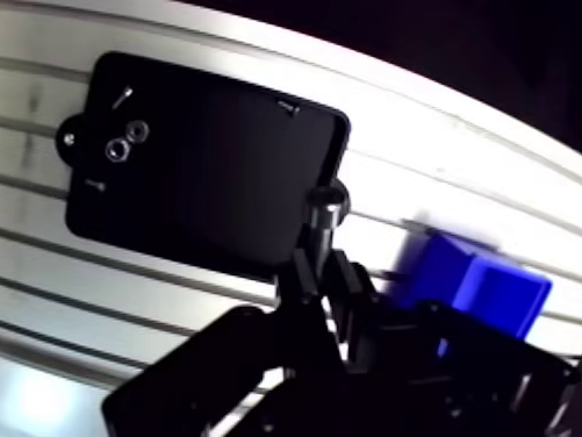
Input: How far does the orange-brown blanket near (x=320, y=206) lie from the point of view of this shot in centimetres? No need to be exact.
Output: not in the image
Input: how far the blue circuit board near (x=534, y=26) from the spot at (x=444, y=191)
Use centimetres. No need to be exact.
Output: no blue circuit board visible
